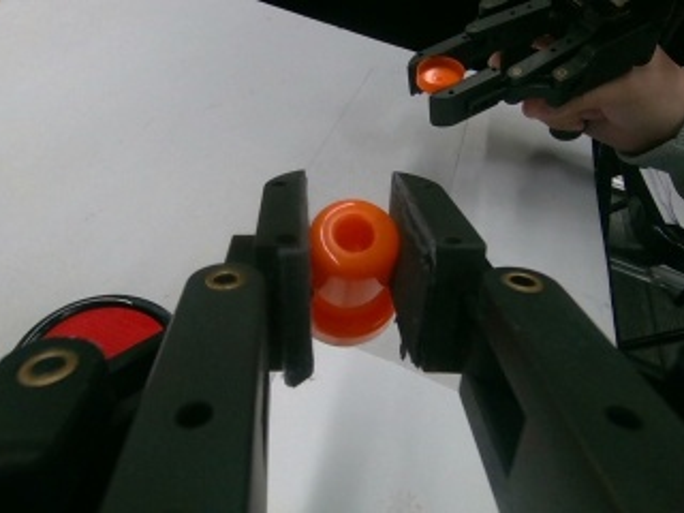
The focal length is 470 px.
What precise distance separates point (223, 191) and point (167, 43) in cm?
18.1

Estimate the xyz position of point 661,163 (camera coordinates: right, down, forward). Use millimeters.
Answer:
(213, -62, 320)

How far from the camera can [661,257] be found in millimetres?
821

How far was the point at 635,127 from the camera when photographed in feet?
0.990

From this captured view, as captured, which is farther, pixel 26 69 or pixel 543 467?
pixel 26 69

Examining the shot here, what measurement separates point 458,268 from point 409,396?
0.471 feet

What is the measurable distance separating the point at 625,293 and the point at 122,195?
147.9cm

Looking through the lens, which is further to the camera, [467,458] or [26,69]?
[26,69]

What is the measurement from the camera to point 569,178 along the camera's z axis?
1.184ft

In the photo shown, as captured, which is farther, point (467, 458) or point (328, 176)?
point (328, 176)

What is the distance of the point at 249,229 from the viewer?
0.255m

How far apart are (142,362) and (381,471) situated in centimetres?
14.2

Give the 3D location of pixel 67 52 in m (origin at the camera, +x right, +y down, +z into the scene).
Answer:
(-0.203, -0.151, 0.329)

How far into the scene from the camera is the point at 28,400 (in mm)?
49

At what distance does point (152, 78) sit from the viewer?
1.088ft

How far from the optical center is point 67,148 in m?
0.265

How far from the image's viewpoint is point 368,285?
9.8cm

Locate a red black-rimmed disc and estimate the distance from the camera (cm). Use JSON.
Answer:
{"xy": [99, 325], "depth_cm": 18.4}
